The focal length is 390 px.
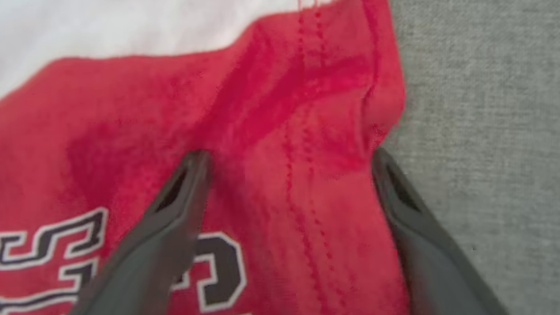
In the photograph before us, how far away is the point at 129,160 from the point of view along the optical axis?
98 millimetres

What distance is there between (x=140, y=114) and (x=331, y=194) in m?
0.051

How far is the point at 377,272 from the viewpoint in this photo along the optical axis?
8.0cm

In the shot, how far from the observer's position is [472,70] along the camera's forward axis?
96mm

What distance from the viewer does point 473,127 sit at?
0.093m

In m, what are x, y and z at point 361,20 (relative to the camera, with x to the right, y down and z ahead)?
(0.020, -0.033, 0.093)

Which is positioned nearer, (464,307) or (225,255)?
(464,307)

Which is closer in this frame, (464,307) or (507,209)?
(464,307)

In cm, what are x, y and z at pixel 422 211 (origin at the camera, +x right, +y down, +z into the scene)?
(3.0, 1.1, 8.3)

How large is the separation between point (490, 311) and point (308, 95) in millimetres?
56

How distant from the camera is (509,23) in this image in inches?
3.79

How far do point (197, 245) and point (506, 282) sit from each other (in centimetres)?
6.9

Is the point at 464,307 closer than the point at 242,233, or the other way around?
the point at 464,307

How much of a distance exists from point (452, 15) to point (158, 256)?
0.295ft

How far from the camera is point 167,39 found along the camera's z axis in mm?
101

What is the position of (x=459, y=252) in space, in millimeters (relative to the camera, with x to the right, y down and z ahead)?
(34, 18, 76)

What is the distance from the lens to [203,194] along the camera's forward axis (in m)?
0.093

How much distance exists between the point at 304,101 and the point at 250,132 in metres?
0.015

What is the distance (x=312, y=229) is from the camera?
0.276 ft

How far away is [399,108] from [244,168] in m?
0.039

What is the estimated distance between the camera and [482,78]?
0.311 feet
